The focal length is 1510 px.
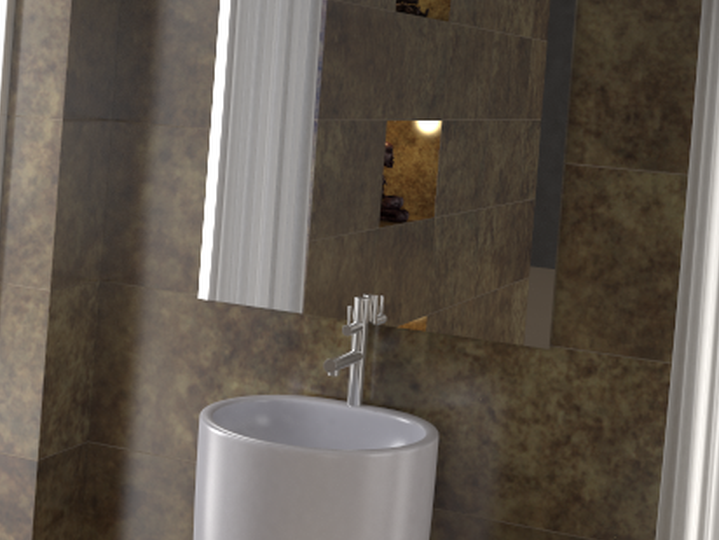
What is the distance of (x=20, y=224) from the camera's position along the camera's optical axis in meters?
3.18

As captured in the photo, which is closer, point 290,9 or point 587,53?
point 587,53

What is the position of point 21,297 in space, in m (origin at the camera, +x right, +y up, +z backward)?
(-0.71, -0.06, -3.19)

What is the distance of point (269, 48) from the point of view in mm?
3146

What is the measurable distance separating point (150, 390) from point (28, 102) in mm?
683

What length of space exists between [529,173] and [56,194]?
38.7 inches

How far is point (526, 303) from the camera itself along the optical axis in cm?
300

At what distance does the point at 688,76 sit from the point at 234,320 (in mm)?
1079

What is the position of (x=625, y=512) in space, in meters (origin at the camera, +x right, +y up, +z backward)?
(0.51, -0.45, -2.98)

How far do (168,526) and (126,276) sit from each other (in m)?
0.54

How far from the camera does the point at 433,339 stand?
3.08 metres

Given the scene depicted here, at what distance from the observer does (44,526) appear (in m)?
3.27

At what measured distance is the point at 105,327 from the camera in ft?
11.0

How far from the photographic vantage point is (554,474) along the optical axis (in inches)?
119

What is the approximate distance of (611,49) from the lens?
9.50ft

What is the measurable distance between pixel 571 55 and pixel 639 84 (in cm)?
14

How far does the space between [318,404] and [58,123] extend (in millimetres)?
792

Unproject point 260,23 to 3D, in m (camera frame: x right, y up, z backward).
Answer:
(-0.21, 0.52, -3.15)

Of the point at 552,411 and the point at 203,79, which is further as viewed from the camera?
the point at 203,79

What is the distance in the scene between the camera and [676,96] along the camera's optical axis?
2.86 meters

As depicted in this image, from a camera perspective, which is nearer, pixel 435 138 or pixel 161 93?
pixel 435 138
